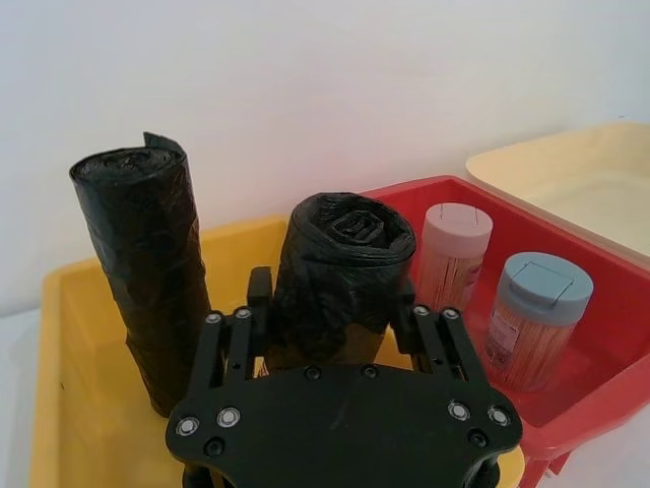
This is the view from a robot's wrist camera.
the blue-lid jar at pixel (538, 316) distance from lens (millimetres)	233
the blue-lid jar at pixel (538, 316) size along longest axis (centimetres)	8.8
